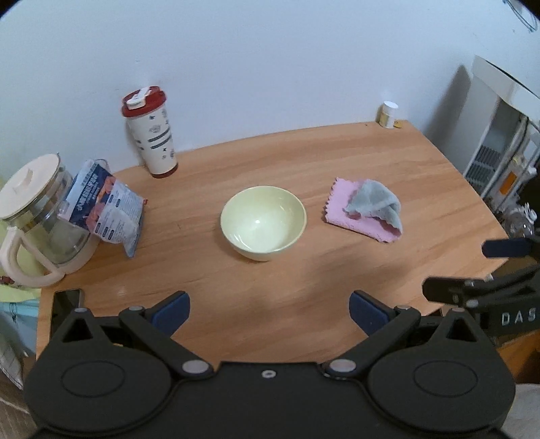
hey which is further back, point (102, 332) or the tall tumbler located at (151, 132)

tall tumbler located at (151, 132)

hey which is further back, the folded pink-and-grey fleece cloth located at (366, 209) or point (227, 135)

point (227, 135)

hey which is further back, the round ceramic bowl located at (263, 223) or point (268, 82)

point (268, 82)

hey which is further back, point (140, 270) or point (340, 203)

point (340, 203)

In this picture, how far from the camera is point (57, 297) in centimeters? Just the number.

32.2

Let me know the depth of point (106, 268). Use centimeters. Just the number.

37.1

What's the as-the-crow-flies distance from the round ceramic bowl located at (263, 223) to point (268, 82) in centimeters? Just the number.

30.7

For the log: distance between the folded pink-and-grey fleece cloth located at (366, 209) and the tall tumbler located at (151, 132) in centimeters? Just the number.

40.5

